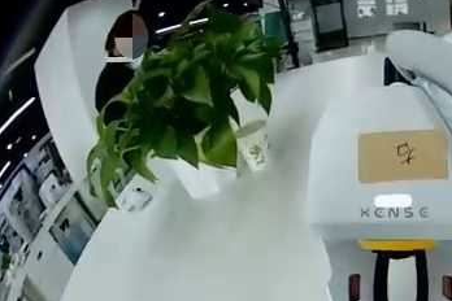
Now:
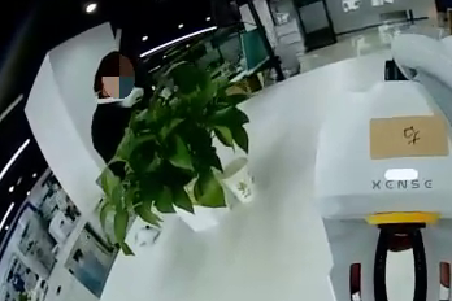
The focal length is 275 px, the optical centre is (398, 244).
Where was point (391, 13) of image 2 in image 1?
[405, 23]
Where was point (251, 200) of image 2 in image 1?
[263, 169]
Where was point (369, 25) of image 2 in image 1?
[382, 33]
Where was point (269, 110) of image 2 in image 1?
[284, 91]
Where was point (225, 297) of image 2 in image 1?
[222, 272]
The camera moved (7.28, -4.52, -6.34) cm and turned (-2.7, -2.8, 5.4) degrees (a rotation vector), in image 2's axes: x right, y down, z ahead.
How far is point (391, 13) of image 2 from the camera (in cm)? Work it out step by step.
Same point in image 1: (405, 23)
Lens distortion: too large to triangulate
Depth by eye ~ 432.7 cm
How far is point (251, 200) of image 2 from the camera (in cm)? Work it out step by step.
Same point in image 1: (263, 169)
Lens distortion: too large to triangulate
Depth by eye ~ 53.0 cm
